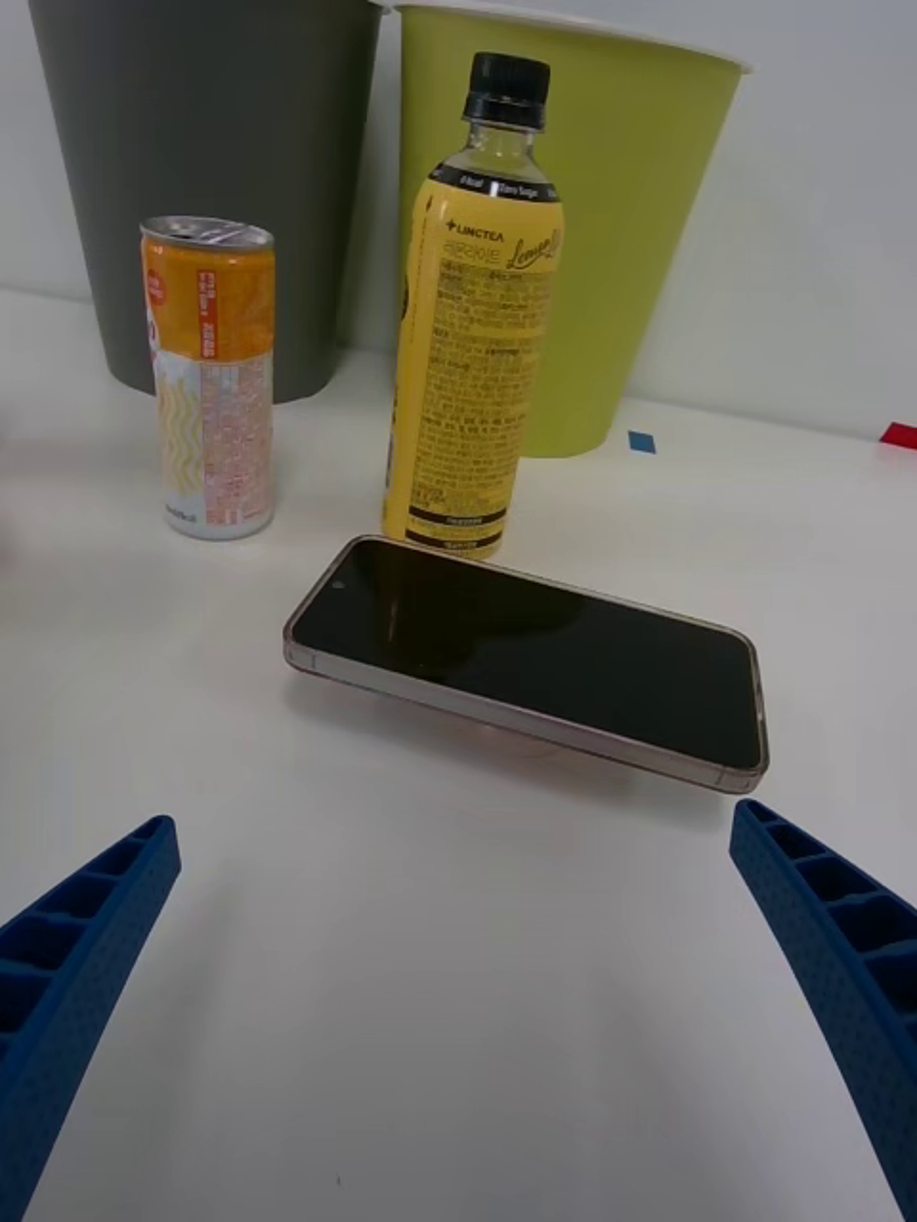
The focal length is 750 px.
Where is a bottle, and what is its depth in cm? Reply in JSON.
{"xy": [476, 327], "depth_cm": 30.3}
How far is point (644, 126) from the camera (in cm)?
39.0
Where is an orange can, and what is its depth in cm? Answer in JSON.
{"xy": [213, 373], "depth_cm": 31.1}
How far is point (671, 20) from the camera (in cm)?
50.2
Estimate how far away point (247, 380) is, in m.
0.32
